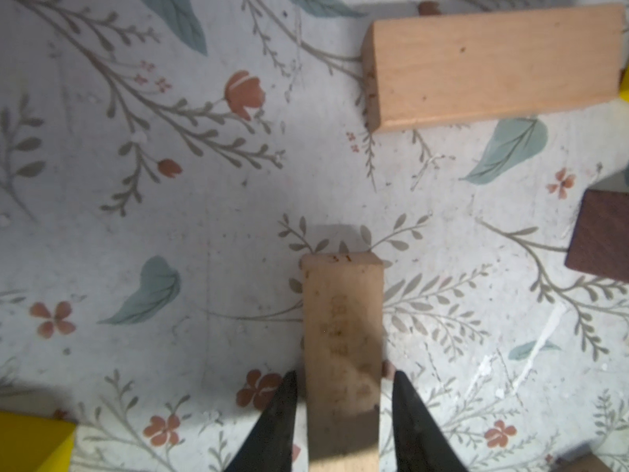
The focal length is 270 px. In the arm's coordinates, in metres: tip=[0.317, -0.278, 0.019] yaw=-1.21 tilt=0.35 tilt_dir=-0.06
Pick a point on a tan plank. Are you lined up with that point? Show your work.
Tan plank: at (341, 327)
Going straight down, the gripper lands at: (341, 389)
Gap right in the image ≈ -0.001 m
Gap up in the image ≈ 0.026 m
Image right, in the arm's axes = (cos(yaw), sin(yaw)) = (cos(-1.21), sin(-1.21)) = (0.353, -0.936)
Image up, in the arm's axes = (-sin(yaw), cos(yaw)) = (0.936, 0.353)
Move = gap right * image right + gap up * image up = -0.001 * (0.353, -0.936) + 0.026 * (0.936, 0.353) = (0.024, 0.010) m
Goal = tip + move = (0.317, -0.278) + (0.024, 0.010) = (0.341, -0.268) m
Distance to move = sqrt(0.024^2 + 0.010^2) = 0.026 m
Lined up (within 0.02 m)? 0.026 >= 0.02, so no
